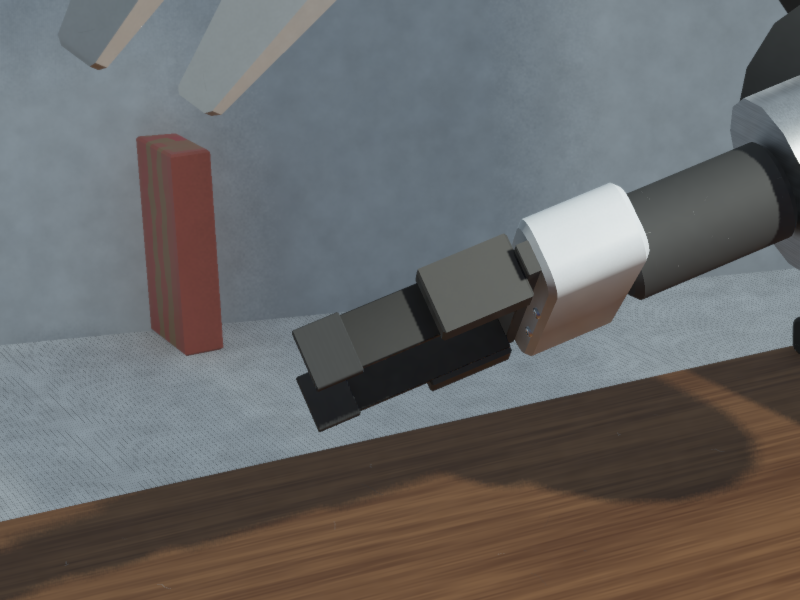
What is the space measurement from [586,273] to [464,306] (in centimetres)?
5.1

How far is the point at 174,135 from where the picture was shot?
3.25m

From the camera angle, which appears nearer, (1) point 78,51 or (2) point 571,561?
(1) point 78,51

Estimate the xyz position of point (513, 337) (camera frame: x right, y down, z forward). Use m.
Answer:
(0.052, 0.017, 0.902)

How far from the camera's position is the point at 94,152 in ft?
10.66

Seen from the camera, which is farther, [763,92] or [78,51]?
[763,92]

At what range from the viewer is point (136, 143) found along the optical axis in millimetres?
3259

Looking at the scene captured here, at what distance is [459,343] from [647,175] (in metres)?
2.61

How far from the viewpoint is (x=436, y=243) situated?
3414 millimetres

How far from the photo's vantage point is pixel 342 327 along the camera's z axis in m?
0.80

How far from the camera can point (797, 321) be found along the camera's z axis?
129.0 cm

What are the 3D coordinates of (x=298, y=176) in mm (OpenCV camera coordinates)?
(-172, -209, 3330)

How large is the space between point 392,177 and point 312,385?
2.49 m

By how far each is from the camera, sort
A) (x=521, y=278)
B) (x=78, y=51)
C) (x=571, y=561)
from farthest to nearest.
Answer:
(x=571, y=561)
(x=521, y=278)
(x=78, y=51)

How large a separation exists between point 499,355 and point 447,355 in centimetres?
2.4

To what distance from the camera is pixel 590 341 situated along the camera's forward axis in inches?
126.83

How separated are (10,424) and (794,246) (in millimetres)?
2228

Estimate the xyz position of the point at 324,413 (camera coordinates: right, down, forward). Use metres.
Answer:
(-0.034, 0.051, 0.879)

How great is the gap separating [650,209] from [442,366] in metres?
0.12

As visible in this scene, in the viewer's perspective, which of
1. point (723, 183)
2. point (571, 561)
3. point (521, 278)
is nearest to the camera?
point (521, 278)

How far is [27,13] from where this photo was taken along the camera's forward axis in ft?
10.38

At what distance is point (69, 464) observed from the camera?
9.184 feet
